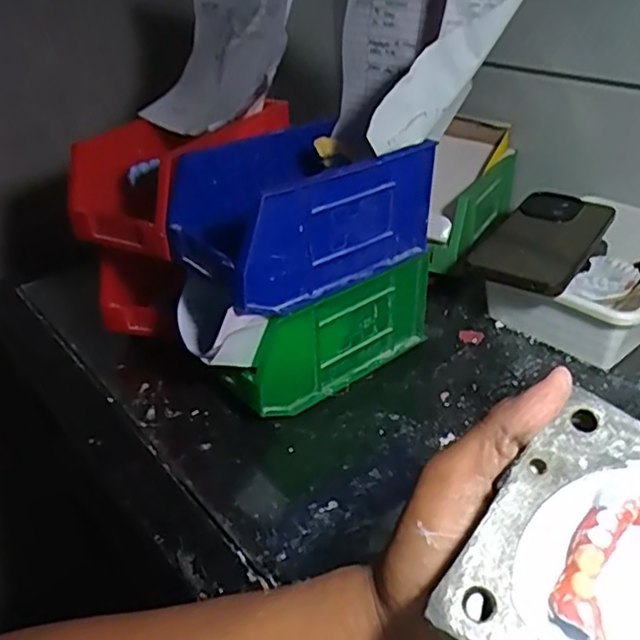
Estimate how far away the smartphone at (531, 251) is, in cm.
53.9
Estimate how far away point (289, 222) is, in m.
0.410
